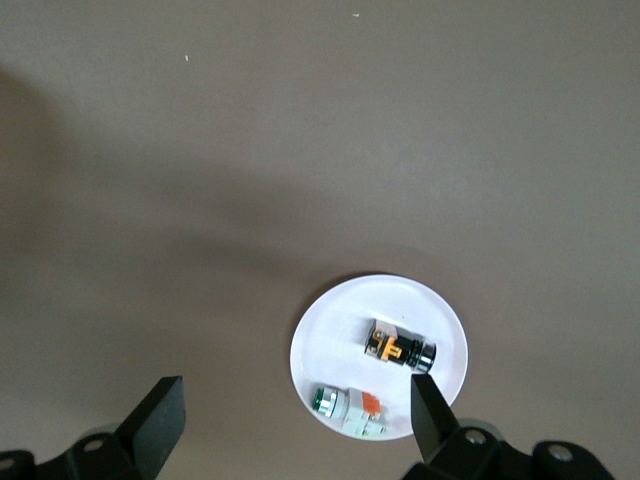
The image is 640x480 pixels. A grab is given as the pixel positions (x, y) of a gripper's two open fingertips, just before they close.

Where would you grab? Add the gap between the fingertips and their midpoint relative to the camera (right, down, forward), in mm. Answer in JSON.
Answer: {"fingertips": [[317, 421], [364, 384]], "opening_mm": 68, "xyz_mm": [20, 176, 419]}

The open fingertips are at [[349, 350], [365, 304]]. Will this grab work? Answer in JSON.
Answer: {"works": false, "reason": "slips"}

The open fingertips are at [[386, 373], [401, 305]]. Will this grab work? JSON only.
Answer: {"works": true}

